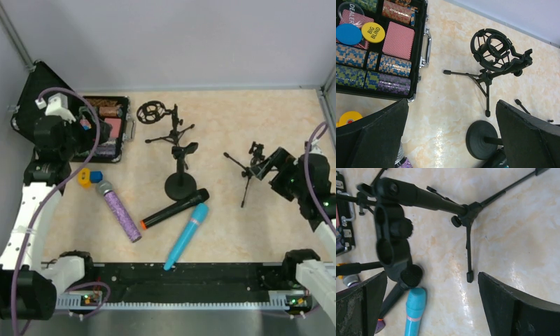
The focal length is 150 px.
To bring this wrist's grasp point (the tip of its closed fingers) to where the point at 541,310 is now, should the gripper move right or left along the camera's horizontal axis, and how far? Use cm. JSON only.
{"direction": "right", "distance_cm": 5.2}

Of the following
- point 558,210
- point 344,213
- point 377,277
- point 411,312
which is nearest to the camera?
point 377,277

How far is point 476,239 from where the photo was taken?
0.926 feet

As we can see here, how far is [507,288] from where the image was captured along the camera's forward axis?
0.334 ft

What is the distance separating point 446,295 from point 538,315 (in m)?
0.28

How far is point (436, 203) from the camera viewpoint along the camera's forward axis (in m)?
0.16

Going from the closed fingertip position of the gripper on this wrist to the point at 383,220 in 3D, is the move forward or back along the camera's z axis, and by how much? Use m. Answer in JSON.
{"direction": "back", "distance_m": 0.025}

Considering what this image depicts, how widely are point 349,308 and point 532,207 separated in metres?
0.26

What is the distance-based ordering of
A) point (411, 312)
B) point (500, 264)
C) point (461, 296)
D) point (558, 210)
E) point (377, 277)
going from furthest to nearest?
point (411, 312) > point (461, 296) > point (500, 264) > point (558, 210) > point (377, 277)

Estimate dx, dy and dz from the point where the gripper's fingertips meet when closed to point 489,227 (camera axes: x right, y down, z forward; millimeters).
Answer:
(87, -64, 120)

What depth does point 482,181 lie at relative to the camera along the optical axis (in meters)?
0.27

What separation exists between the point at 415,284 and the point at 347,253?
0.41 meters

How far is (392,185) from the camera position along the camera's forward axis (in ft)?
0.38

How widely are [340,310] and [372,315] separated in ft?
0.13

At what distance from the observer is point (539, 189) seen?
226mm

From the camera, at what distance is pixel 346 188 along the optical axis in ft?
1.76

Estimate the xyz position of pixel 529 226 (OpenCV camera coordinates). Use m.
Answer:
(0.122, -0.039, 0.236)

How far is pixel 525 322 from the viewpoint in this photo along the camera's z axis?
0.07m

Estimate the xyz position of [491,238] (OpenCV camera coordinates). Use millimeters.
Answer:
(75, -23, 268)

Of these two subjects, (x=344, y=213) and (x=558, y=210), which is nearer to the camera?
(x=558, y=210)

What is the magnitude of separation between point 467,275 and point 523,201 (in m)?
0.15

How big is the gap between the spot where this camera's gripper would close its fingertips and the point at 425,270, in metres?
0.21

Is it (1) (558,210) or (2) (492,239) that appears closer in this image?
(1) (558,210)

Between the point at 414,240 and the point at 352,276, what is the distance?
1.044 feet

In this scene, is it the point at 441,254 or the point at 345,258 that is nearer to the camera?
the point at 441,254

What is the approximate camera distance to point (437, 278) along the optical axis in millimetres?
338

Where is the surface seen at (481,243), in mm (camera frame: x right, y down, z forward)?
(59, -15, 279)
